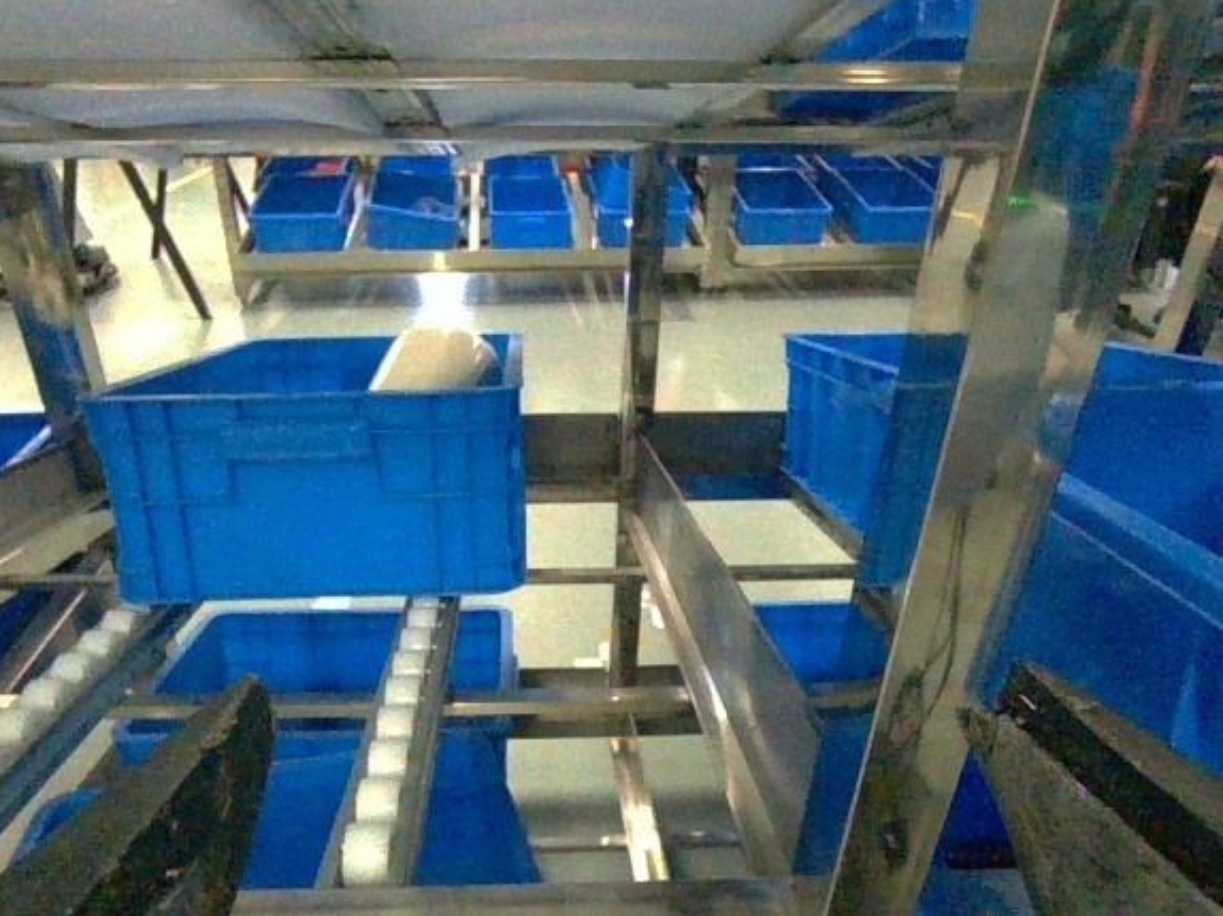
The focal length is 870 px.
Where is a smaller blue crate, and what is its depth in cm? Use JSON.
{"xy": [307, 461], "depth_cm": 62.3}
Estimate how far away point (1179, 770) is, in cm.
7.8
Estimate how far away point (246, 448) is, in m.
0.617
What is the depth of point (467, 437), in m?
0.625
